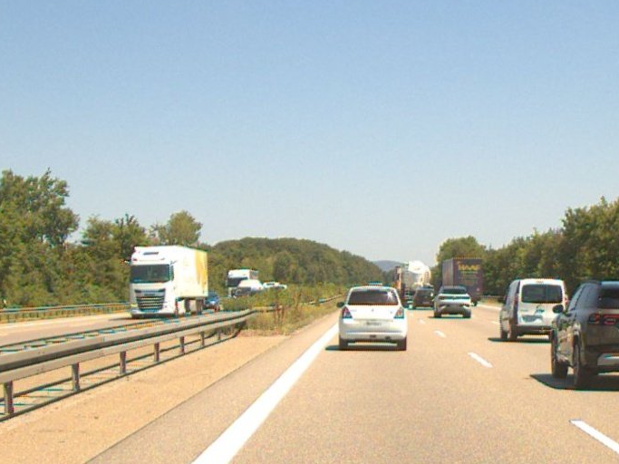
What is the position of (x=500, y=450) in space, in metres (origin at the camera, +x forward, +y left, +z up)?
(13.83, -1.83, -1.99)

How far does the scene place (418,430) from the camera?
51.7ft

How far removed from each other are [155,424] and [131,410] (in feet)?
6.22

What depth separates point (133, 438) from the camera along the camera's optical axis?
1476 centimetres

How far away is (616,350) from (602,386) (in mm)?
988

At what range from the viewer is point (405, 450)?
13.8 meters

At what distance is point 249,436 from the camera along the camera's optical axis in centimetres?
1508

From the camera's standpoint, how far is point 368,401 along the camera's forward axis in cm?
1967

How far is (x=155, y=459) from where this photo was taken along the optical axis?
1301cm

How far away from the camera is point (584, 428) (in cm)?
1608

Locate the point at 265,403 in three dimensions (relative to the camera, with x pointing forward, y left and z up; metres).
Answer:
(19.25, 0.56, -2.15)

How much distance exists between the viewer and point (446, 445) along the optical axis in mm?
14281

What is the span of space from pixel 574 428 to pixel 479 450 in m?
2.60

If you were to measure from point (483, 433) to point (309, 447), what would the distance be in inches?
88.9

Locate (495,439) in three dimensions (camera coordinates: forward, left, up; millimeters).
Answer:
(14908, -1910, -2034)

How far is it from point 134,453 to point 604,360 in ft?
33.1

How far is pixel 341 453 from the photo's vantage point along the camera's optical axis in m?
13.6
